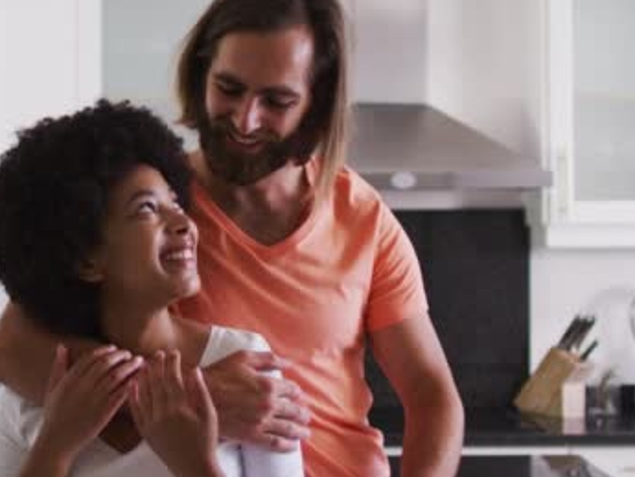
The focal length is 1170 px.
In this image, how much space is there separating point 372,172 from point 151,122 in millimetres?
1860

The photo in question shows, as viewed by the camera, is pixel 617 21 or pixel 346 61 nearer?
pixel 346 61

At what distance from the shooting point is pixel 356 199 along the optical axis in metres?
1.47

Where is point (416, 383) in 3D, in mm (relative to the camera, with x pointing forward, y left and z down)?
(1463, -123, 180)

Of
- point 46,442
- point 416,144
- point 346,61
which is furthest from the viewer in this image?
point 416,144

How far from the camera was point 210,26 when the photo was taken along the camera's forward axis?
4.48 feet

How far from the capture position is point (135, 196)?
3.81 feet

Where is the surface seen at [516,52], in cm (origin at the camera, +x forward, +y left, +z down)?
(351, -59, -55)

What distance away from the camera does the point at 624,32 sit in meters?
3.34

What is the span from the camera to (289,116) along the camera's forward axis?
1334mm

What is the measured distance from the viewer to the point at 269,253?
4.52 ft

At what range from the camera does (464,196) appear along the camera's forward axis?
3.64 m

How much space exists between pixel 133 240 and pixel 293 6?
370mm

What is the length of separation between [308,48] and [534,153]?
6.95 feet

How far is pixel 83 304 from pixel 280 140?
309 mm

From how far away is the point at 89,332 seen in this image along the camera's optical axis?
1220 millimetres

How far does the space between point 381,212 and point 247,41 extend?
0.98 ft

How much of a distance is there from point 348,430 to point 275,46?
0.47m

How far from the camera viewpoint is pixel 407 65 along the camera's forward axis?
339 cm

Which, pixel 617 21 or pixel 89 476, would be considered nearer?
pixel 89 476

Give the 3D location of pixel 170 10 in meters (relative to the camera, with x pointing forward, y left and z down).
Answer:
(3.31, 0.42, -0.65)

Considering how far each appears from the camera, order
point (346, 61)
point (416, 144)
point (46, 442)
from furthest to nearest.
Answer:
point (416, 144) → point (346, 61) → point (46, 442)
